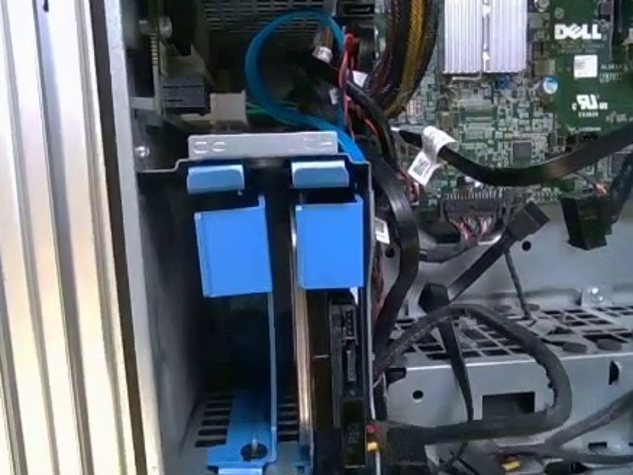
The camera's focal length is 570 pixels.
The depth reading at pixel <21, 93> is 309 mm.
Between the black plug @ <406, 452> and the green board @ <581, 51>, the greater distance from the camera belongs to the green board.
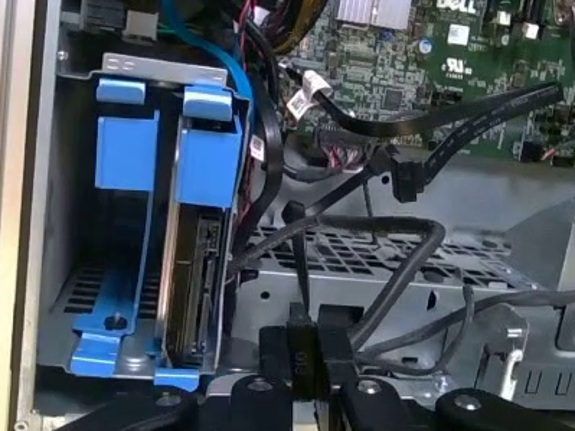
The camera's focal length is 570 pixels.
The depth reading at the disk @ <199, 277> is 212 mm.
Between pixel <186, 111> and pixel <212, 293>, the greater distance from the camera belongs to pixel <212, 293>.
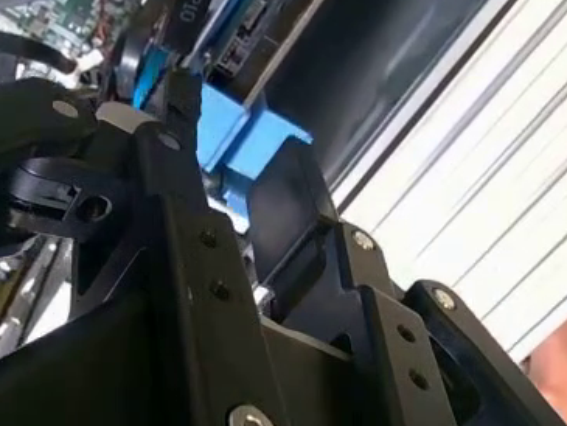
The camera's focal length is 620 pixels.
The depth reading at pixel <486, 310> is 478 mm.
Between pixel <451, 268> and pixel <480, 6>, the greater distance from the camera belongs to pixel <451, 268>.
